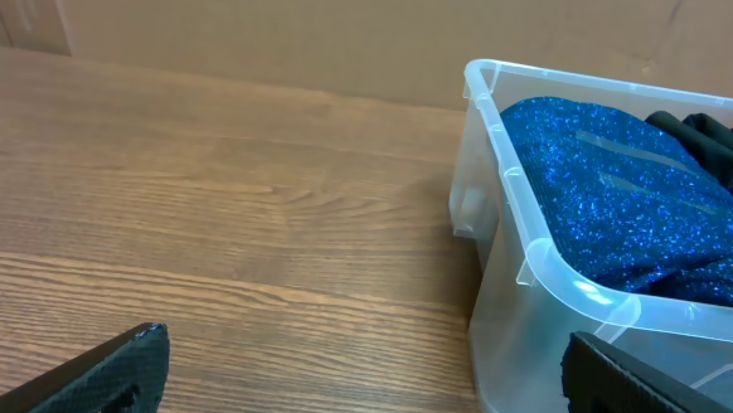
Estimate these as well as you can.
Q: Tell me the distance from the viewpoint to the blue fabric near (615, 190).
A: 22.4 centimeters
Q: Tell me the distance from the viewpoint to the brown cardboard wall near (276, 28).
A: 56.6 centimeters
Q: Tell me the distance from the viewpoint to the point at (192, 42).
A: 58.3 centimeters
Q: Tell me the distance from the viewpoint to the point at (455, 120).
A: 58.7 centimeters
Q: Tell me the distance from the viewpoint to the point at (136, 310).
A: 27.6 centimeters
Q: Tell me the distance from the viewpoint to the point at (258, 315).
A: 28.6 centimeters
